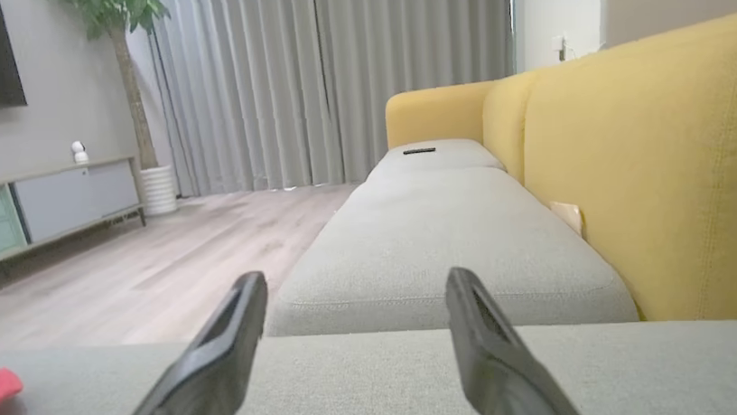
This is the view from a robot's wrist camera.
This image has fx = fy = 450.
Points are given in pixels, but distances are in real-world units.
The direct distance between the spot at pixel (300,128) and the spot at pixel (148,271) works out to 2.19 m.
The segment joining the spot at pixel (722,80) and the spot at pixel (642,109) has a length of 0.15 m.
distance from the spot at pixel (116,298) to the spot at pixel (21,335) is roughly 0.34 m
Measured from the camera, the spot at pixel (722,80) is 0.51 m away.
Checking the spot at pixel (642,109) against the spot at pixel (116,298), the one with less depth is the spot at pixel (642,109).
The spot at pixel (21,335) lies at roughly 1.47 m from the camera.
